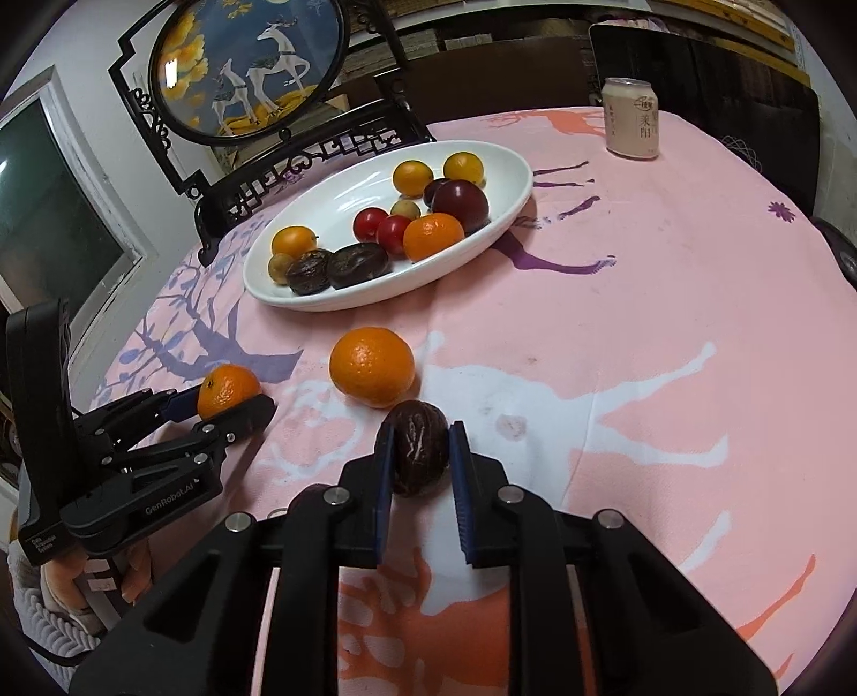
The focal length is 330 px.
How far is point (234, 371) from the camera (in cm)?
17.5
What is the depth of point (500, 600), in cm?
9.4
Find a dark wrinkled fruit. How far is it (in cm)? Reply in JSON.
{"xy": [418, 454], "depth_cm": 11.7}
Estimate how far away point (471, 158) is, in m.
0.252
